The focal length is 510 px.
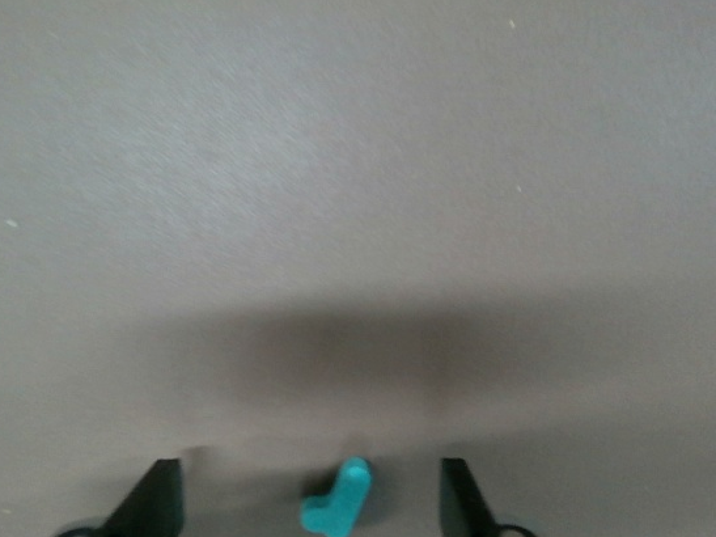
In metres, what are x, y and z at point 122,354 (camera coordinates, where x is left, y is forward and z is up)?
(0.074, 0.156, -0.027)

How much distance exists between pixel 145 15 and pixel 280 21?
0.04 m

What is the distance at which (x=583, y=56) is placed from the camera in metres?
0.16

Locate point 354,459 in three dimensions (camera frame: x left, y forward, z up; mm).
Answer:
(1, 163, -62)

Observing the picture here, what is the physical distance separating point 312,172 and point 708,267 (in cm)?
13.4

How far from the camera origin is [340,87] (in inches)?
6.16

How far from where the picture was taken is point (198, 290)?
15.7 cm

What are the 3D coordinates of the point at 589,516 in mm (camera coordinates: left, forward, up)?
(-79, 172, -85)

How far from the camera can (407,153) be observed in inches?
6.28

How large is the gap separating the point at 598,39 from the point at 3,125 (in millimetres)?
184

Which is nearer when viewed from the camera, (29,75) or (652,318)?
(29,75)

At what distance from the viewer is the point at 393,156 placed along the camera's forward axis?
159 mm

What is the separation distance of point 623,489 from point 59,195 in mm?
207

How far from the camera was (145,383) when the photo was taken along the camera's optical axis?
6.18 inches

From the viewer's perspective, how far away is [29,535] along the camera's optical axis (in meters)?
0.16

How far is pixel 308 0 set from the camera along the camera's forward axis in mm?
154

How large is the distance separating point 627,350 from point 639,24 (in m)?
0.10

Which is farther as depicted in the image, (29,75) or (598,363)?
(598,363)

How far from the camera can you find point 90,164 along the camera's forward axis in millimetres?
152

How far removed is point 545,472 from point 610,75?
0.429 feet
